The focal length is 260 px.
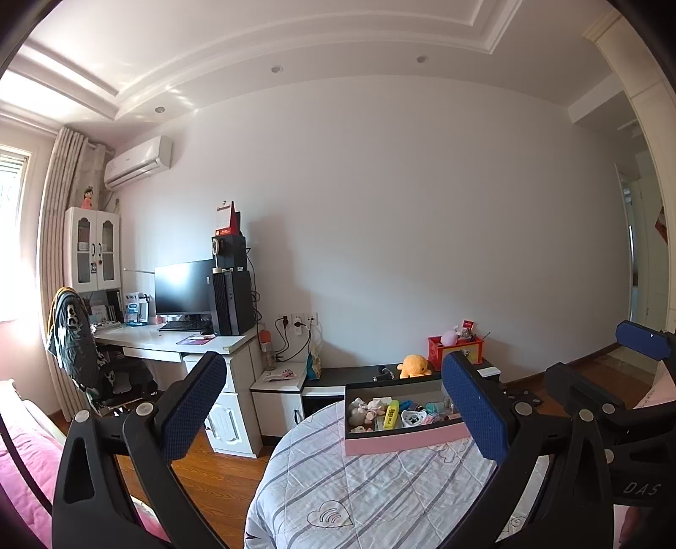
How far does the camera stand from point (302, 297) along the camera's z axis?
5.584 ft

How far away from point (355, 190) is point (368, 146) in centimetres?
35.0

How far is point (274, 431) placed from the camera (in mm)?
1352

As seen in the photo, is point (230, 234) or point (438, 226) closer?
point (230, 234)

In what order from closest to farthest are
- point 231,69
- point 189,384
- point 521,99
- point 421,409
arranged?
point 189,384, point 421,409, point 231,69, point 521,99

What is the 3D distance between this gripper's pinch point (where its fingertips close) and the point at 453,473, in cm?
43.1

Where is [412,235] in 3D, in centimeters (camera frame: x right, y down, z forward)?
(53.1, -28.1, 164.4)

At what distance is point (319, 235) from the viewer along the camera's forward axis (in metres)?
1.687

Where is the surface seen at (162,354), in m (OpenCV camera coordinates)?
(-0.958, 0.436, 1.201)

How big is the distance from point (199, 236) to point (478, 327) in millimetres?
2148

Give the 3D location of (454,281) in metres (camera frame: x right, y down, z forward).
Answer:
(0.833, 0.026, 1.627)

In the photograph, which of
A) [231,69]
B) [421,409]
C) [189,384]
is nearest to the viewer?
[189,384]

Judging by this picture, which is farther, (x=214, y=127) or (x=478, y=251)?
(x=214, y=127)

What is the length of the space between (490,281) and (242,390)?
1.753 meters

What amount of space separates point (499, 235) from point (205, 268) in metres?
2.073

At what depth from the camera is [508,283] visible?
1.593m

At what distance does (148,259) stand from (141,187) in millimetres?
698

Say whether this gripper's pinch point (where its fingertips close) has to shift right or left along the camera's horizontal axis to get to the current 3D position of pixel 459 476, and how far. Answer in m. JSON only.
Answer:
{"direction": "right", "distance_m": 0.224}

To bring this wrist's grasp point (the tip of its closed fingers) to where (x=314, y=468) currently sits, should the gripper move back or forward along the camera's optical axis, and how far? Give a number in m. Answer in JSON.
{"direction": "forward", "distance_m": 0.266}

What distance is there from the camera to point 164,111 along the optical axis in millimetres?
1598

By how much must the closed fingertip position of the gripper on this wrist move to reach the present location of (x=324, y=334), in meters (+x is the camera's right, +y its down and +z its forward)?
(-0.048, 0.340, 1.567)

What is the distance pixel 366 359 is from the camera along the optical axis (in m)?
1.681

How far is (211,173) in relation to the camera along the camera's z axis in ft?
5.707

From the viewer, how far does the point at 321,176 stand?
167.9 centimetres

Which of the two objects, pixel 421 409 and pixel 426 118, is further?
pixel 426 118

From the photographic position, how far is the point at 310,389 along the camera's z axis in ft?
4.574

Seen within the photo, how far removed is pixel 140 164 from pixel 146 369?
1.680 m
